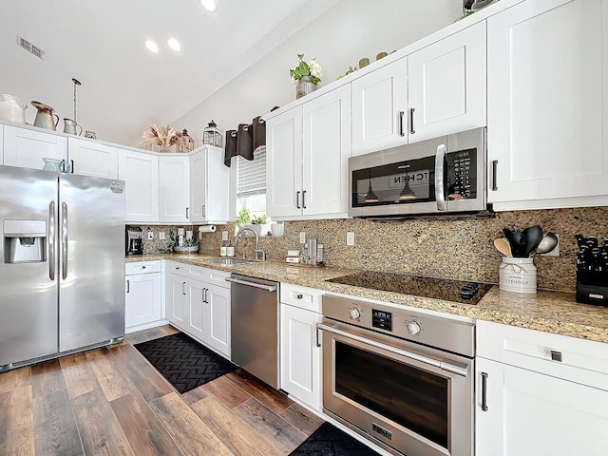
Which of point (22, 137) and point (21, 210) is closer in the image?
point (21, 210)

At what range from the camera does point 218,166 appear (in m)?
3.59

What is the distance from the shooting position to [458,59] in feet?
4.67

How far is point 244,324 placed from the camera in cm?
222

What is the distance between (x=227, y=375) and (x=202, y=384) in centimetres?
21

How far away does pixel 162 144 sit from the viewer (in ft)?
12.8

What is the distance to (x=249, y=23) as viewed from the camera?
2930 millimetres

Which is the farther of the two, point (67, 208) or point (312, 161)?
point (67, 208)

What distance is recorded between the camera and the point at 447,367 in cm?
117

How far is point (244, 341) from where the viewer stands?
223cm

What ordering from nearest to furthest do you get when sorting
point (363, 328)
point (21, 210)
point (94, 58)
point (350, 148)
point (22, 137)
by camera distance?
point (363, 328), point (350, 148), point (21, 210), point (22, 137), point (94, 58)

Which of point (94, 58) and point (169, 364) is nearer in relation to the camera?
point (169, 364)

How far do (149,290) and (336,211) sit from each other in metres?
2.73

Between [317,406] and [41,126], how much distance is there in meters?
3.99

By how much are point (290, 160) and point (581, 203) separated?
1.82 meters

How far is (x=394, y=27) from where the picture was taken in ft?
6.90

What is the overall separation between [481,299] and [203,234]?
12.2ft

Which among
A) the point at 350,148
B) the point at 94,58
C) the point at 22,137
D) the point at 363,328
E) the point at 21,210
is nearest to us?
the point at 363,328

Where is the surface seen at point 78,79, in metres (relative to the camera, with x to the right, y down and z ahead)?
(-3.36, -2.22, 4.07)

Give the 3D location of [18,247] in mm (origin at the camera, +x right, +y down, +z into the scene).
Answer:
(-2579, 176, 2469)

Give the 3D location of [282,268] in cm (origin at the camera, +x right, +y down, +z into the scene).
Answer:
(-18, 35, 234)

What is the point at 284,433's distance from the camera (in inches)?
65.1

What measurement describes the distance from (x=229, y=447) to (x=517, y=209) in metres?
1.97
